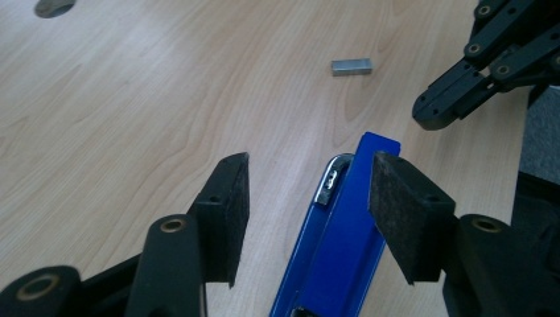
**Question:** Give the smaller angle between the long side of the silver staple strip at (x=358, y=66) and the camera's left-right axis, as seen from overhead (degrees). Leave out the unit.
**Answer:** 6

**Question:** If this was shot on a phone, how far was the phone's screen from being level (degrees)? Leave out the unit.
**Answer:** 26

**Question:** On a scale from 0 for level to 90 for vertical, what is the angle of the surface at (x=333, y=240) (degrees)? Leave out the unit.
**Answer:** 16

